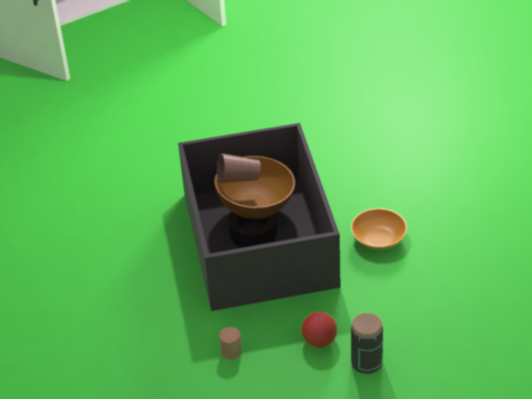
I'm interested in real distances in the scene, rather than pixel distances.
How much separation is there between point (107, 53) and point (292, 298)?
1093 mm

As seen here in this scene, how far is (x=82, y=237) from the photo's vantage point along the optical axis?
307.2 centimetres

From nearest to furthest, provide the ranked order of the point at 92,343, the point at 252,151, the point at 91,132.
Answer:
the point at 92,343 → the point at 252,151 → the point at 91,132

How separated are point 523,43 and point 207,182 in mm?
1034

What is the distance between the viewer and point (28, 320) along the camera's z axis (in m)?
2.881

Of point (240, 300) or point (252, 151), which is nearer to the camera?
point (240, 300)

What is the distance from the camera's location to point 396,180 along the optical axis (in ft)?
10.383

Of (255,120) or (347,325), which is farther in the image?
(255,120)

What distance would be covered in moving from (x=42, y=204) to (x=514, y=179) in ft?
3.830

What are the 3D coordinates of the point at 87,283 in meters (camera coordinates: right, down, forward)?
(-0.413, 0.193, 2.959)

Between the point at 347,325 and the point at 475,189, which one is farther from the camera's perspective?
the point at 475,189

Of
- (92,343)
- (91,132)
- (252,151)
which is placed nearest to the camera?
(92,343)

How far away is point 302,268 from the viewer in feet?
9.322

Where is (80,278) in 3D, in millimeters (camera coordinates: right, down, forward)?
(-432, 184, 2970)

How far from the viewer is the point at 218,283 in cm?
281.8

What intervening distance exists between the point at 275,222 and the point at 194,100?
586 mm

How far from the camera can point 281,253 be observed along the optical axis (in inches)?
110.05

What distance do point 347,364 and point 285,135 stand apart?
62.9 centimetres

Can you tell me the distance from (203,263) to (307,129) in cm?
62.7

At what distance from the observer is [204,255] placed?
2.769 metres

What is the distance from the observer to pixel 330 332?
2.739 metres

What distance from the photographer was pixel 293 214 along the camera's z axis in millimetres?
3091

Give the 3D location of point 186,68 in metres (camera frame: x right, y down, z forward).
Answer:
(-0.221, -0.364, 3.550)
